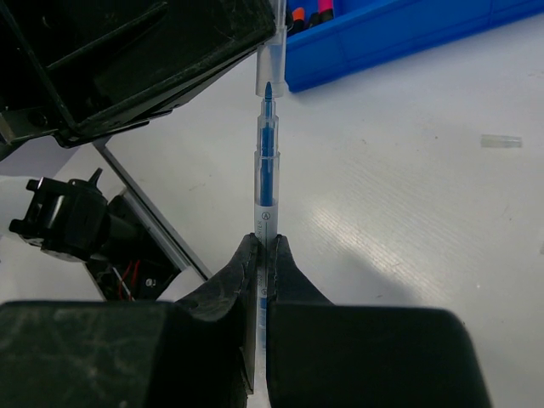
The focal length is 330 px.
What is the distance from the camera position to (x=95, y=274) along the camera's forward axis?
490 millimetres

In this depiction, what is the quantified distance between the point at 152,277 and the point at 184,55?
37.8 cm

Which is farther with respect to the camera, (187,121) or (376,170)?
(187,121)

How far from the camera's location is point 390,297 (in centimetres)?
31.1

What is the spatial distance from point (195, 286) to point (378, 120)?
0.968 ft

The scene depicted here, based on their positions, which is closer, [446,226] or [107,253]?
[446,226]

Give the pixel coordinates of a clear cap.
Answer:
(268, 59)

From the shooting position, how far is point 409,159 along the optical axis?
357 mm

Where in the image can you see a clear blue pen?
[268, 162]

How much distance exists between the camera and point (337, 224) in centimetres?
36.3

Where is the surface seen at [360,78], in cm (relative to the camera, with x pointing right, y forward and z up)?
(10.5, 43.0, 15.9)

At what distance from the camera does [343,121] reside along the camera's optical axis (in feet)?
1.36

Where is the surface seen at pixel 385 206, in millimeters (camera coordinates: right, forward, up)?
(111, 348, -5)

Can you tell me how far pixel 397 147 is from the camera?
36.9cm

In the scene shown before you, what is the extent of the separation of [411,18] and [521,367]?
351mm

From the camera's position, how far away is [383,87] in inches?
16.11

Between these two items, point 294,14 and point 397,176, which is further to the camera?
point 294,14

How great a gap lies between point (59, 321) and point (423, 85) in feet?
1.40

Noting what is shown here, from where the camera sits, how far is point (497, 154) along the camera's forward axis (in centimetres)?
32.1
